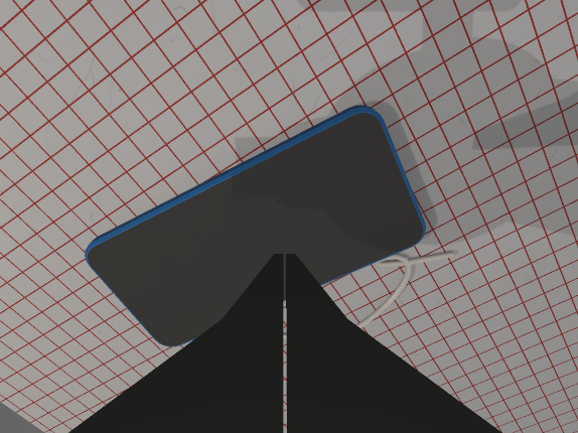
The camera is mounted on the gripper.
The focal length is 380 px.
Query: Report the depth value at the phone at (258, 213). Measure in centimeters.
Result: 17.8 cm
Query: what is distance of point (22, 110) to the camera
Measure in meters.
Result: 0.161 m
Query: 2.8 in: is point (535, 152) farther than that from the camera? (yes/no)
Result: yes
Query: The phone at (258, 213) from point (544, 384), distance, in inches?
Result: 8.6 in
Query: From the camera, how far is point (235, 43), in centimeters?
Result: 15.2 cm
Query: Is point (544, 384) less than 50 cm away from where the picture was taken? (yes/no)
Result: yes
